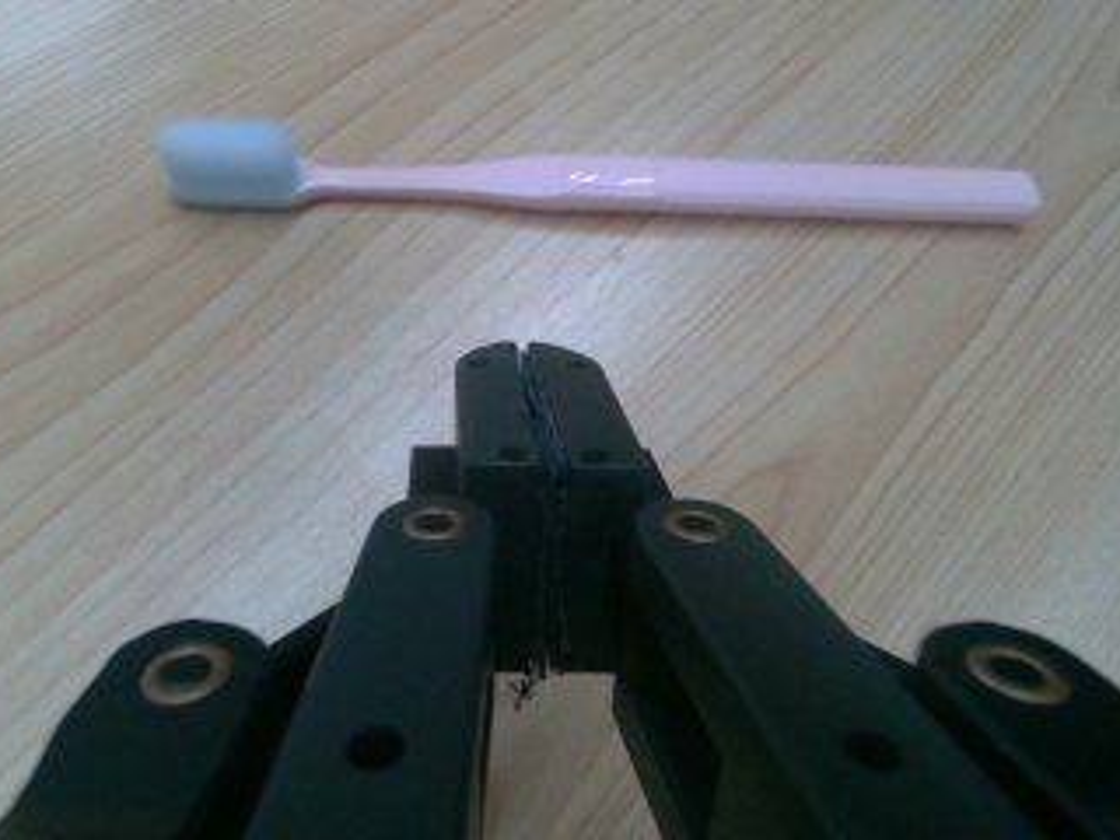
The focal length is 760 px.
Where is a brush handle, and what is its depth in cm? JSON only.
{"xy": [712, 183], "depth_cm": 16.4}
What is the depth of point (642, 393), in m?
0.15
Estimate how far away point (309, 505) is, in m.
0.14
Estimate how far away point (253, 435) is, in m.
0.14
